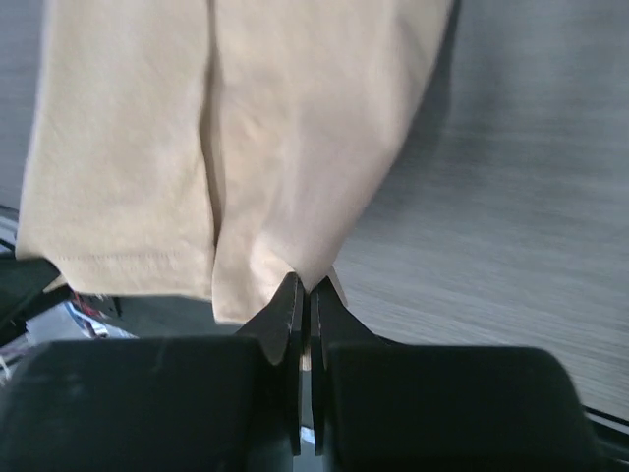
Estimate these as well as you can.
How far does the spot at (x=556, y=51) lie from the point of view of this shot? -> 5.4 in
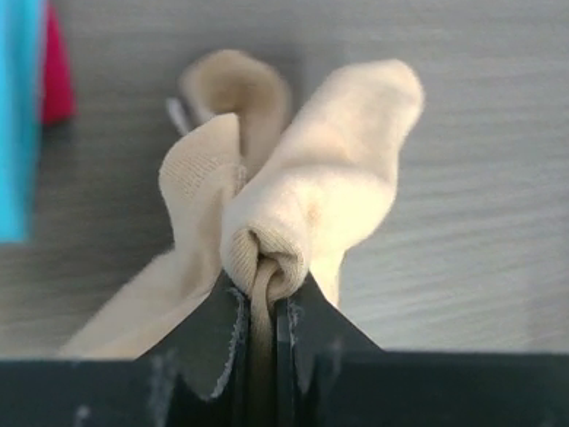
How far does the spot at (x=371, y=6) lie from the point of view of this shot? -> 14.6 in
